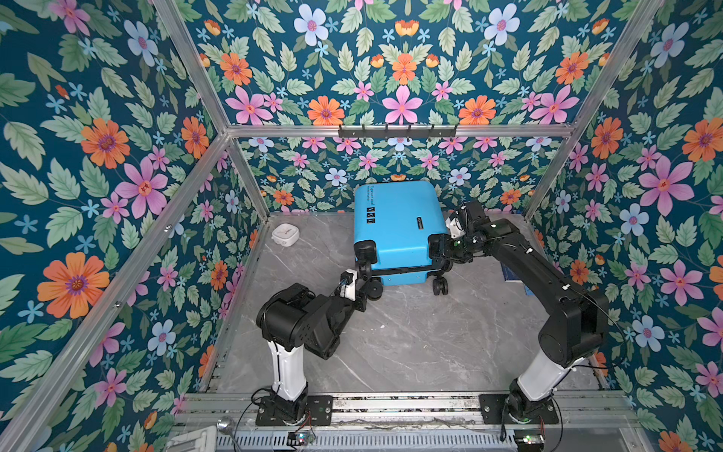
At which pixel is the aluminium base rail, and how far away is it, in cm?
(411, 411), 75.8 cm
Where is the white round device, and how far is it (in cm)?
(286, 235), 110.3 cm
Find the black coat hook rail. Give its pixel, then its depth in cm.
(432, 132), 92.7 cm
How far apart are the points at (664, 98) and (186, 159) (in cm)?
125.1
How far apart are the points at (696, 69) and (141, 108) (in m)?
1.241
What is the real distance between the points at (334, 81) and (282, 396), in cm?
86.4
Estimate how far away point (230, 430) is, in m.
0.717
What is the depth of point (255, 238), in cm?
119.0
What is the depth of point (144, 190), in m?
0.654
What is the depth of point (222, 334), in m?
0.936
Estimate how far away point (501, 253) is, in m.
0.585
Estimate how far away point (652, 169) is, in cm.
69.4
